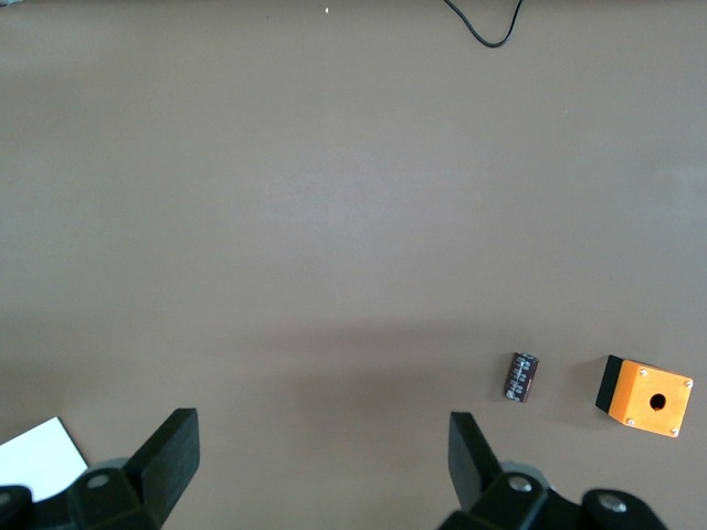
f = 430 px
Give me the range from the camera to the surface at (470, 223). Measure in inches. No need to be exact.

23in

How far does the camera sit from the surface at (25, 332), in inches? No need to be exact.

23in

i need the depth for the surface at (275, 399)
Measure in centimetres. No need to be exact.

60cm

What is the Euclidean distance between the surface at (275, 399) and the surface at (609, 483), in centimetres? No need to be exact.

49cm

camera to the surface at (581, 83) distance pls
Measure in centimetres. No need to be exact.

57cm

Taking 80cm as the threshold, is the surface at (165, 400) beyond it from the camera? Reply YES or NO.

NO

